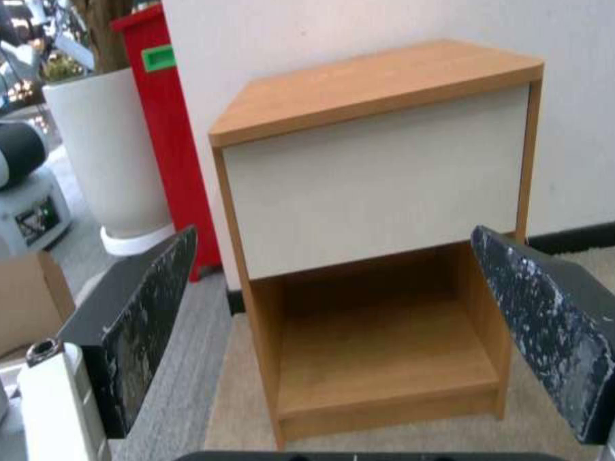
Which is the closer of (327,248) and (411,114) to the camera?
(411,114)

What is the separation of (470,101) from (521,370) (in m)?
0.457

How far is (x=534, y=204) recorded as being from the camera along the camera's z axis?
2.589 feet

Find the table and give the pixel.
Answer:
(378, 79)

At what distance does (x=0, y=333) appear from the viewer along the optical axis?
85.7 centimetres

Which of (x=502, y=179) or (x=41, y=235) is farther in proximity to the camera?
(x=41, y=235)

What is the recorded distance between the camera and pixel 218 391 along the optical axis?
0.705 meters

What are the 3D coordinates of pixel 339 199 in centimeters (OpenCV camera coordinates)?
(4.0, -2.8, 41.4)

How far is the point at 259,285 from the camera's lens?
1.735 ft

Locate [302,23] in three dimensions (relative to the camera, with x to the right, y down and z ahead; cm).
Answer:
(-0.9, -30.3, 64.6)

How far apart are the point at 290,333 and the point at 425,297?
287 millimetres

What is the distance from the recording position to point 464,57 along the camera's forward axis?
45.3 cm

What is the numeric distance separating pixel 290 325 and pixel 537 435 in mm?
450

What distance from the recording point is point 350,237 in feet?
1.423

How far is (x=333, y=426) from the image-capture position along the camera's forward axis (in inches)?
22.97

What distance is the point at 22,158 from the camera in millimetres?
1259

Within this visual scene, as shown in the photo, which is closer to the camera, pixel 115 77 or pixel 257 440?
pixel 257 440

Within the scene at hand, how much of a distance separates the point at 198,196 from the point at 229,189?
54.9 cm
